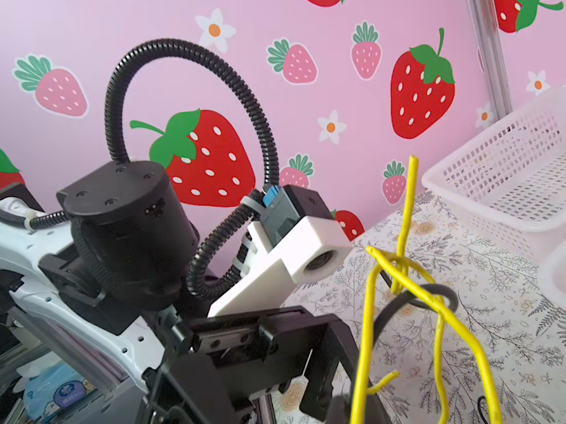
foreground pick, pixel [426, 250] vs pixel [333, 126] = pixel [426, 250]
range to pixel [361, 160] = 743 millimeters
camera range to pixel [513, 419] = 294 millimeters
